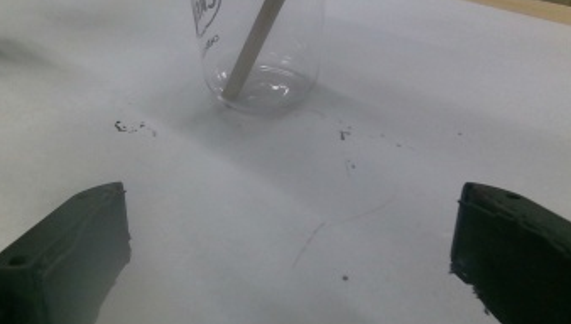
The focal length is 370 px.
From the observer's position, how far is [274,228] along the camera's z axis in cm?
16.3

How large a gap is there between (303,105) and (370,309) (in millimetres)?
132

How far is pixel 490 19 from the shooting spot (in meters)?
0.324

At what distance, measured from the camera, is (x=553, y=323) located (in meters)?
0.069

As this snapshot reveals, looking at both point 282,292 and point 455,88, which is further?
point 455,88

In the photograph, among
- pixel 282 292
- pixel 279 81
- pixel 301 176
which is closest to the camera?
pixel 282 292

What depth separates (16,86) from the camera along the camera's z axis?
0.245m

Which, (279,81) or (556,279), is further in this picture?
(279,81)

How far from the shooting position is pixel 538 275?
0.233ft

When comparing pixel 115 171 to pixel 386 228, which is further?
pixel 115 171

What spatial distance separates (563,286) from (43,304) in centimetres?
8.8

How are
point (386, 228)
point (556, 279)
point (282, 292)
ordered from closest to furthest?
point (556, 279) < point (282, 292) < point (386, 228)

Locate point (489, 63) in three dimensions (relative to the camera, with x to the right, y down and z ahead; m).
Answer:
(0.142, -0.069, 0.271)

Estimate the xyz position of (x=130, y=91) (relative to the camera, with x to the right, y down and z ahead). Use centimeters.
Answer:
(-10.5, -4.7, 24.2)

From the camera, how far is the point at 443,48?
0.288 meters

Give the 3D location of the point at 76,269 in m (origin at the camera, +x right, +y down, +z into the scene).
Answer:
(-0.039, 0.020, 0.064)

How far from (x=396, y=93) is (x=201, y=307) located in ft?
0.584

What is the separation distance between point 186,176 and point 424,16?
261mm

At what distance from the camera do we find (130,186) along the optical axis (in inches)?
7.06

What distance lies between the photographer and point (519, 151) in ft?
0.667

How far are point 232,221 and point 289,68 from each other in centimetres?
10.1

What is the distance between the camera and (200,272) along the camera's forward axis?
0.478 feet

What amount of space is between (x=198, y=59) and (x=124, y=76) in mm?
55
